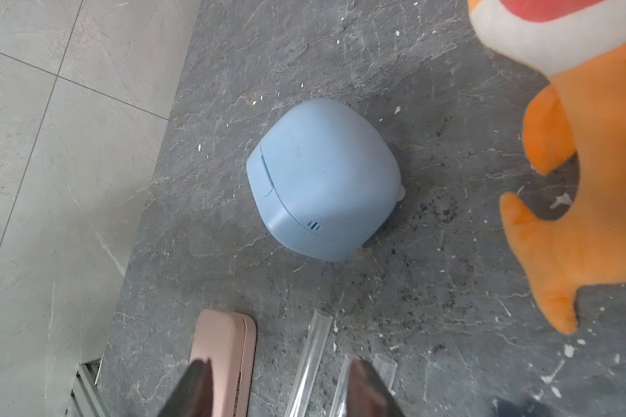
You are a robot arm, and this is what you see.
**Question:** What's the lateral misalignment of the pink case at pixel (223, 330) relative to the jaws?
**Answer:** 5.9 cm to the left.

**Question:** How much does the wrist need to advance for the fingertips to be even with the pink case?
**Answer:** 20.2 cm.

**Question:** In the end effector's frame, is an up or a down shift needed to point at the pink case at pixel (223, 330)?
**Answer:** Down.

